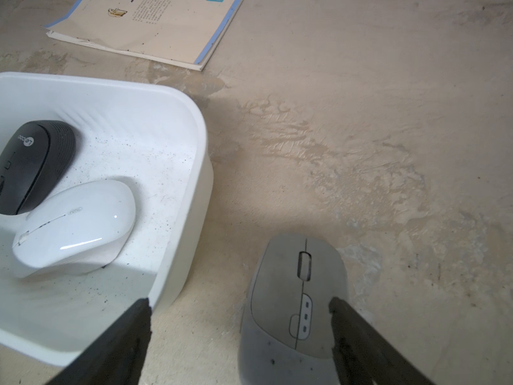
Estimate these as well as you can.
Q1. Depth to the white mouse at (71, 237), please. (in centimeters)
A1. 17 cm.

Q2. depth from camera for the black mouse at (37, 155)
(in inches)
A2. 8 in.

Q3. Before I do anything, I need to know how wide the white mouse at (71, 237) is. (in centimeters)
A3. 7 cm.

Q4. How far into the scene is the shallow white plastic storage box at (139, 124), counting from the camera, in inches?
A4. 8 in.

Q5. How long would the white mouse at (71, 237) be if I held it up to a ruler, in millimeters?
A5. 102 mm.

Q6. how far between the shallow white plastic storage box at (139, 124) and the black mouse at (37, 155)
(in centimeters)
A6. 10 cm.

